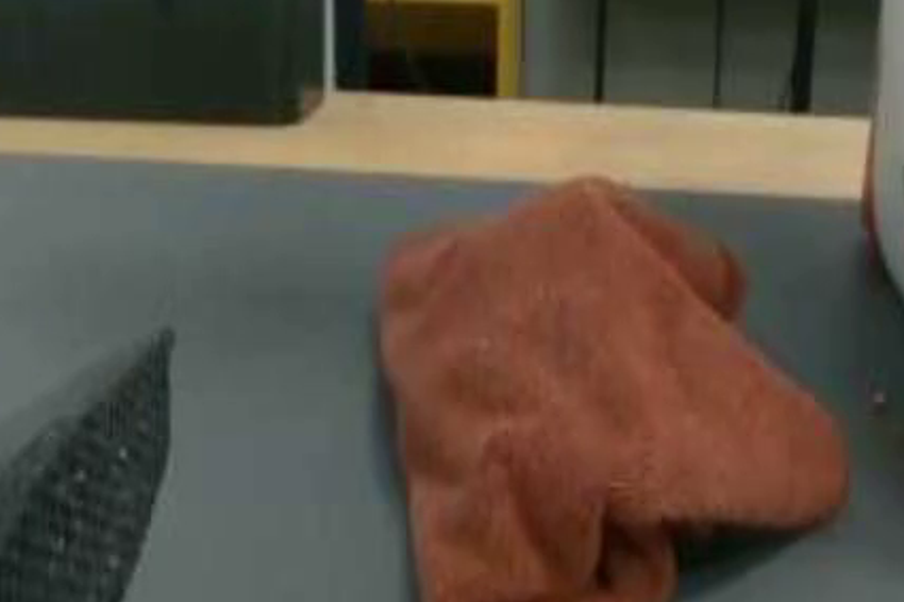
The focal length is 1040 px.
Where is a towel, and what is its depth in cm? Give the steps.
Position in the image: (590, 415)
Edge pixels: (406, 473), (758, 352)
Size in pixels = sqrt((758 - 406)^2 + (473 - 352)^2) = 372 px
Actual size ≈ 8.9 cm
Depth = focal length * actual size / size in pixels = 1040 * 8.9 / 372 = 24.9 cm
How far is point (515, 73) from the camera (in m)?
2.549
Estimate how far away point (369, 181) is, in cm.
57.6
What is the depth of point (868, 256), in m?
0.472
